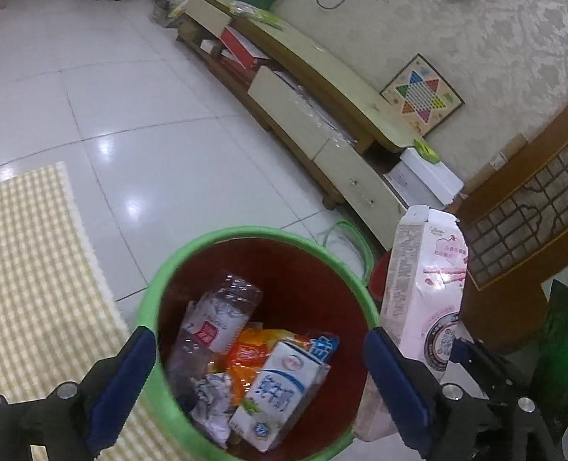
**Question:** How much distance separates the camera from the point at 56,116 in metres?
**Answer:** approximately 0.797 meters

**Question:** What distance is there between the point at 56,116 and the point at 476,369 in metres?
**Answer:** approximately 1.288 meters

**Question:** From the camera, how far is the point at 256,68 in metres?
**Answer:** approximately 1.188 meters

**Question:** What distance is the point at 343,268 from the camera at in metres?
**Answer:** approximately 0.319 meters

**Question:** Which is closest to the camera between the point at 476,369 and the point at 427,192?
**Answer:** the point at 476,369

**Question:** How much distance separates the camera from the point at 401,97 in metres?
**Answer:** approximately 1.163 meters

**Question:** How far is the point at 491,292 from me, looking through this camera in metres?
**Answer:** approximately 1.084 meters

